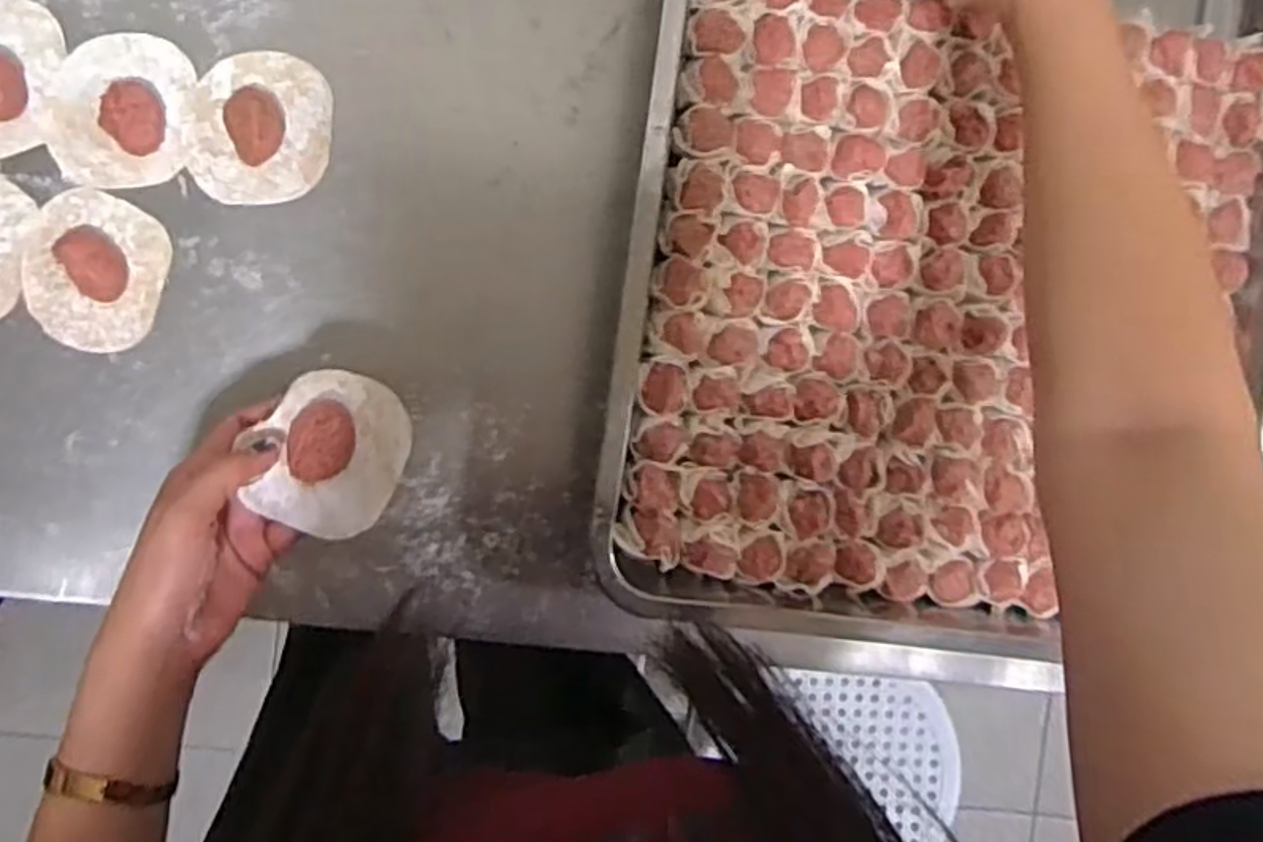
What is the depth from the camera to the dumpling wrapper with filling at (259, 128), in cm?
51.0
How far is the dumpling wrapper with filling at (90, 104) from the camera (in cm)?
50.9
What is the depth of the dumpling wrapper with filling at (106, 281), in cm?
50.6
